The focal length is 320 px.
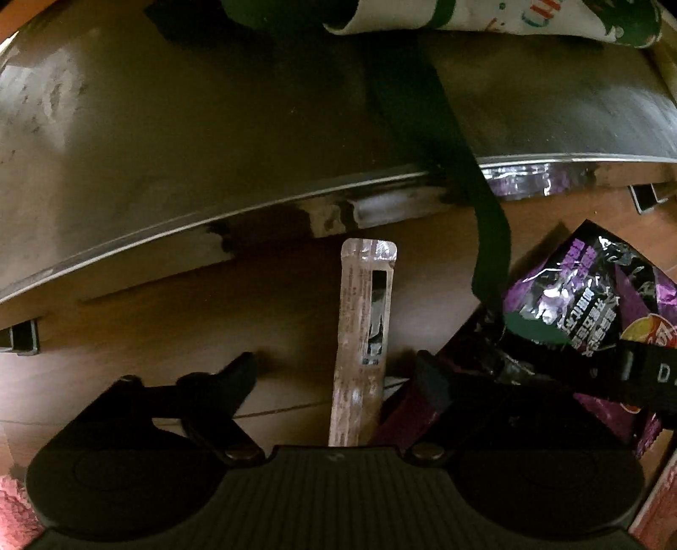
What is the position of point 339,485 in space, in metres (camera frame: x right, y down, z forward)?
(0.000, 0.038, 0.050)

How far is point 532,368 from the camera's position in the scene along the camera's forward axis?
13.2 cm

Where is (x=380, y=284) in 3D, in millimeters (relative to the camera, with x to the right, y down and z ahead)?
(21, 2, 150)

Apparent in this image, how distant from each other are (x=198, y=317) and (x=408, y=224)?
13.0 cm

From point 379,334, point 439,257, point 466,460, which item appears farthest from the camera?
point 439,257

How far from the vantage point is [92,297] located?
0.162m

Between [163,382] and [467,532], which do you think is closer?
[467,532]

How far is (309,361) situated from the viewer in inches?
6.47

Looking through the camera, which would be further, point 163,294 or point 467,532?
point 163,294

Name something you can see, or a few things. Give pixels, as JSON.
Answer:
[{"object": "long clear stick wrapper", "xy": [362, 339]}, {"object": "green strap", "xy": [478, 203]}, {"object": "metal bed frame rail", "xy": [296, 203]}]

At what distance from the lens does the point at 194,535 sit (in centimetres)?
3.4

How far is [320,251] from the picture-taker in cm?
17.2

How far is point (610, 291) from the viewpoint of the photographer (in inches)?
4.61

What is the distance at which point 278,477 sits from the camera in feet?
0.170

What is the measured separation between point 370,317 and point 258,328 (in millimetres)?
61

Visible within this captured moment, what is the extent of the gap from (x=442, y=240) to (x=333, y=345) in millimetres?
84

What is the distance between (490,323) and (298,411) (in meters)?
0.114

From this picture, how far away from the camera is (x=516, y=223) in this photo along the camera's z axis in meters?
0.178
